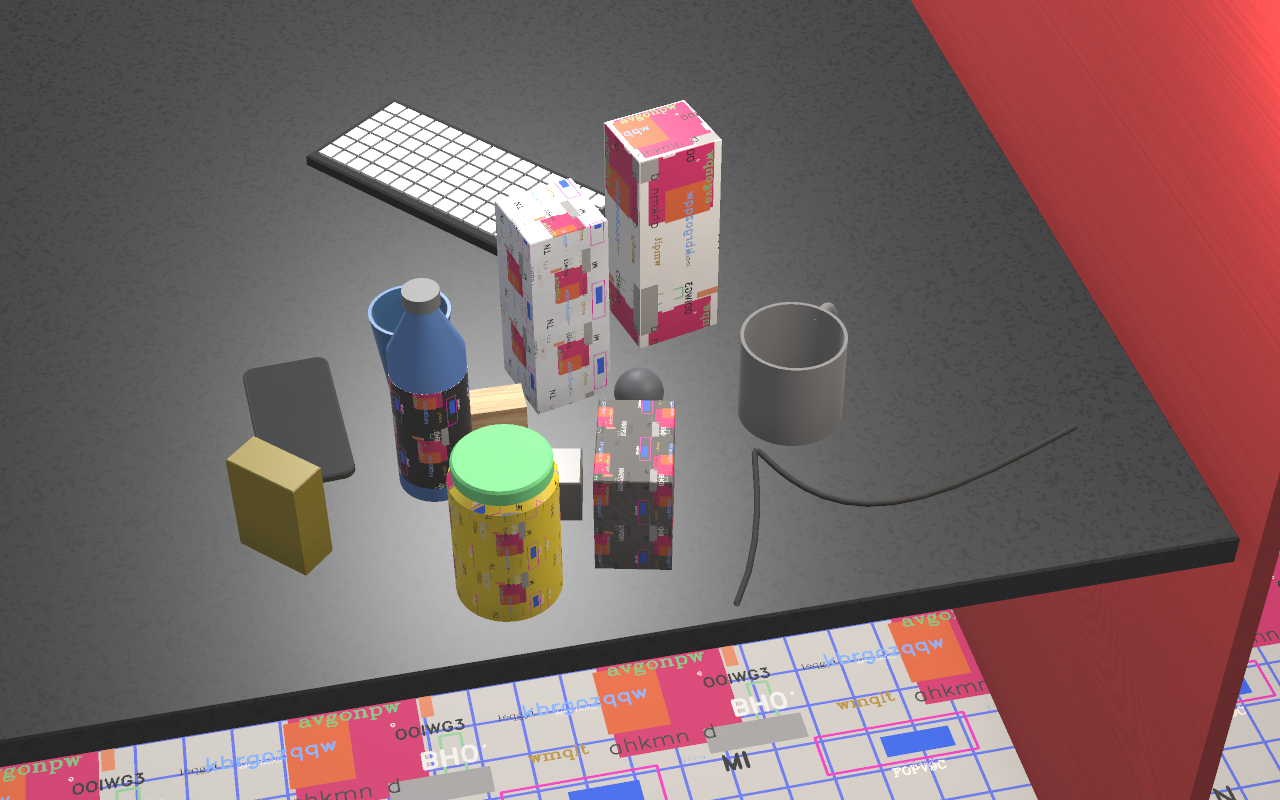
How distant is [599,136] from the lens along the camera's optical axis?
83.44 inches

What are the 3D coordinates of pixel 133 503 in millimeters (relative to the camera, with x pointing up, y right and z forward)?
(-86, -418, 1719)

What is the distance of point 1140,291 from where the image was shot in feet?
6.047

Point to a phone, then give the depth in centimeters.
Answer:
(300, 414), 178.9 centimeters

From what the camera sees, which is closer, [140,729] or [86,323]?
[140,729]

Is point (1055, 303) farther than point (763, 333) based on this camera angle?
Yes

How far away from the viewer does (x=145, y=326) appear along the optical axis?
1893 millimetres

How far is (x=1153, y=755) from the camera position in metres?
1.970

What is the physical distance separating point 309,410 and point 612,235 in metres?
0.307

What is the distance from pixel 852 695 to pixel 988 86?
2.425ft

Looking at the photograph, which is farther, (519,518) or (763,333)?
(763,333)

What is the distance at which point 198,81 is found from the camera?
2199 millimetres

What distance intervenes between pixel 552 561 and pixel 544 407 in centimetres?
23.4

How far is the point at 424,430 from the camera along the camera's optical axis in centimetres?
166.7

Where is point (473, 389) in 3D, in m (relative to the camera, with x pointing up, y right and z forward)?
(0.009, -0.146, 1.826)

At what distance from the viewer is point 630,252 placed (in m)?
1.814

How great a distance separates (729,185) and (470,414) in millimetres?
479

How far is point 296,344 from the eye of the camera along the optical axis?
1.873 m
